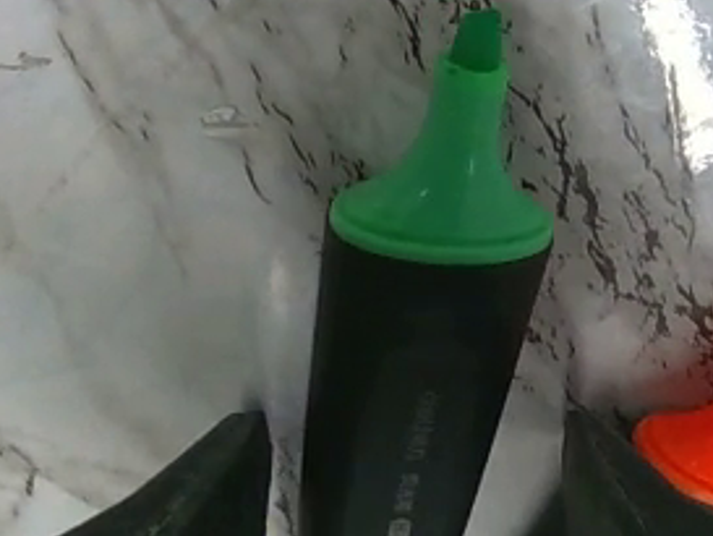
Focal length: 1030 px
Input: What's the distance between the surface at (442,142) and the surface at (288,66)?
Output: Somewhere around 0.022m.
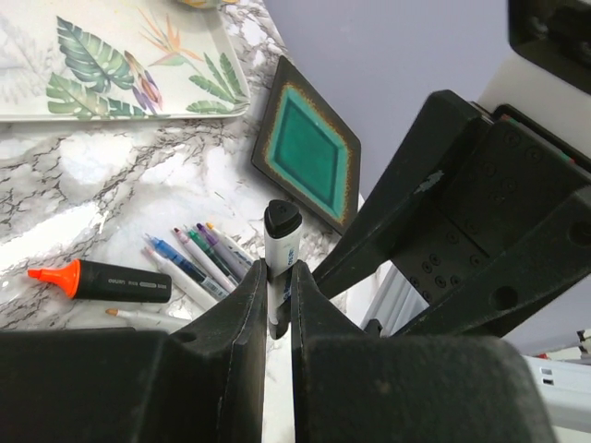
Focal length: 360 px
Input: What's the distance between the surface at (318,334) and the surface at (77,29)?
Output: Somewhere around 0.351m.
